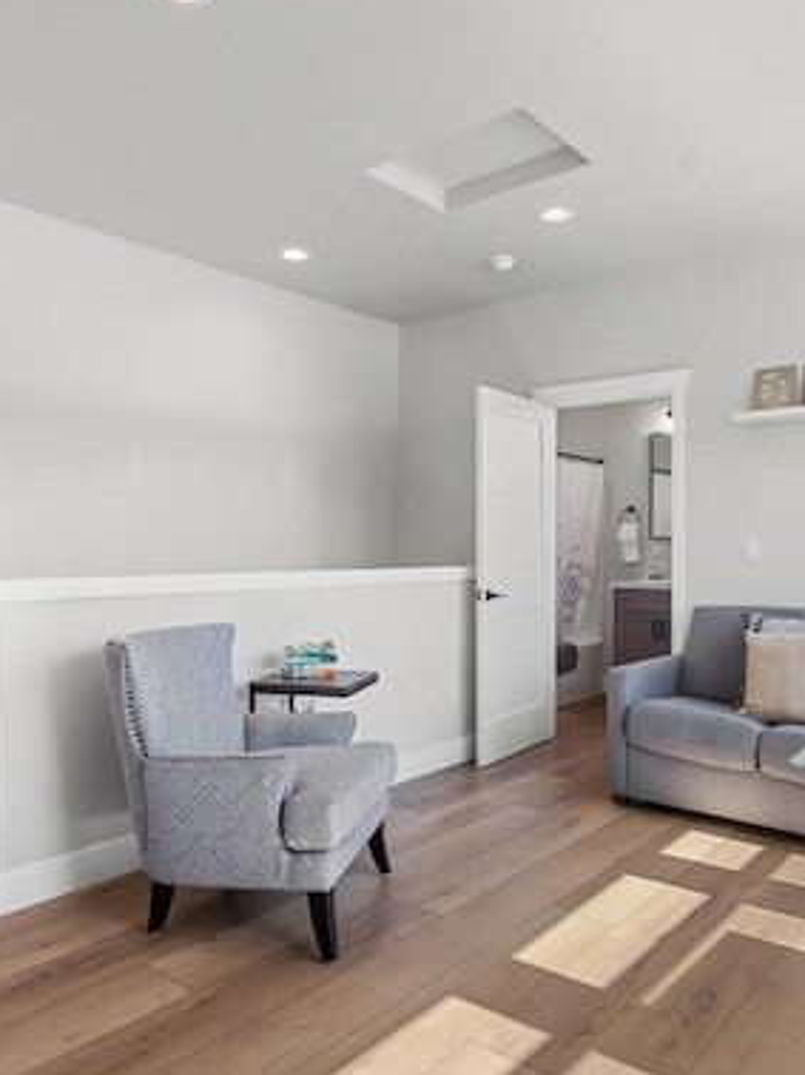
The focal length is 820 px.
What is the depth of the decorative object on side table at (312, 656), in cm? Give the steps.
Edges: (281, 659), (337, 659)
Real size ~ 23.6 cm
Size in the image = 337 - 281 = 56 px
Depth = focal length * real size / size in the image = 820 * 23.6 / 56 = 345.6 cm
